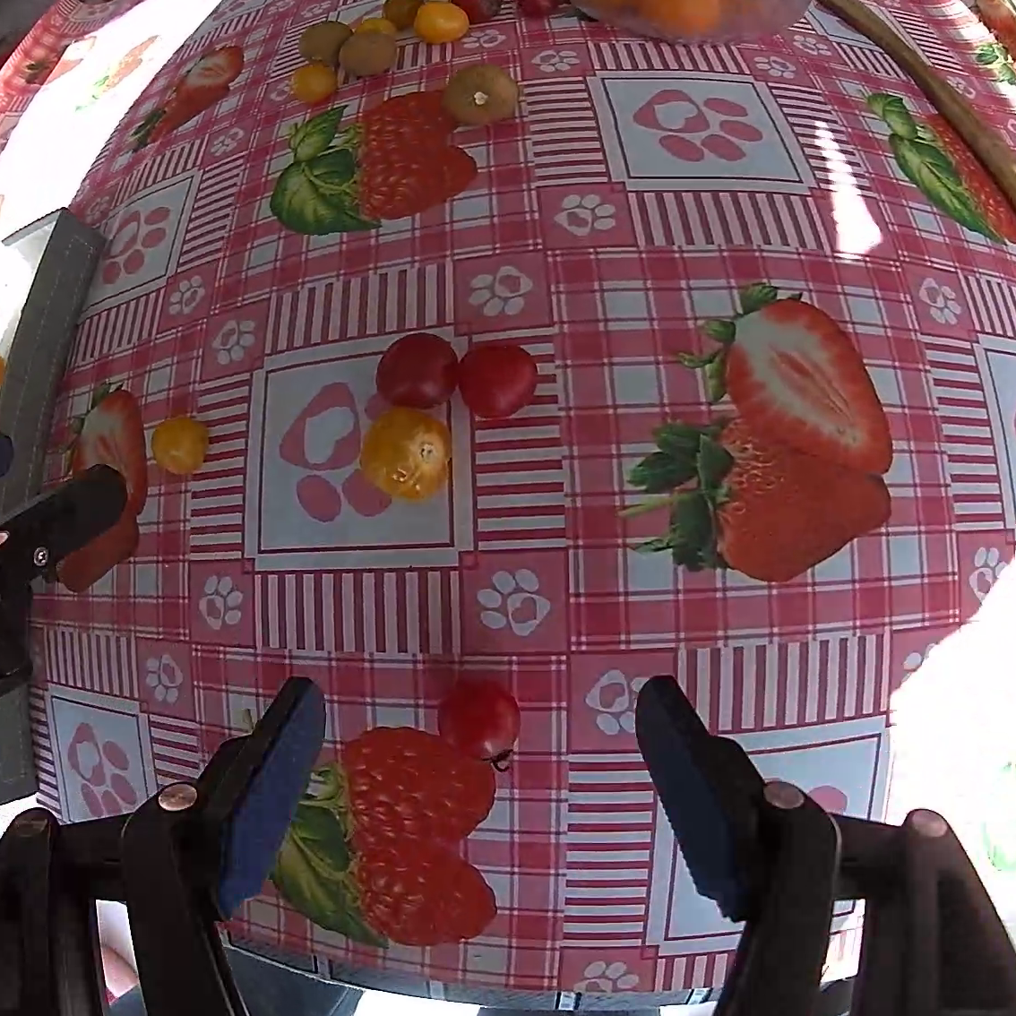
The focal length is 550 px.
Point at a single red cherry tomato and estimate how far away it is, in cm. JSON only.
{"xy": [479, 718], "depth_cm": 13.3}
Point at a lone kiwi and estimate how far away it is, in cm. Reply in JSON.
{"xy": [482, 95], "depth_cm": 14.5}
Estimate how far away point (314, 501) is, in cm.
16.4
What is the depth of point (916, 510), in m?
0.126
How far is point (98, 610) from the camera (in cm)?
18.3
